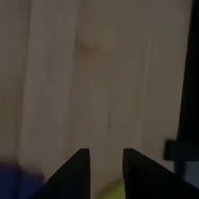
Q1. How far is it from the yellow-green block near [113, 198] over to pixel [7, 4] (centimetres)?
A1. roughly 22.6 cm

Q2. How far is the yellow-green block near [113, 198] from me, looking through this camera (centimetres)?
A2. 27.7 cm from the camera.

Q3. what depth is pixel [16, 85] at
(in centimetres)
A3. 22.5 cm, roughly.

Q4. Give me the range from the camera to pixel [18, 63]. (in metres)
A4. Pixel [18, 63] sits about 0.225 m away.

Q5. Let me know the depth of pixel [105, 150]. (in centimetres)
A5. That's 27.3 cm.

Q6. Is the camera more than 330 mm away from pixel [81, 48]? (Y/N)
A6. N.

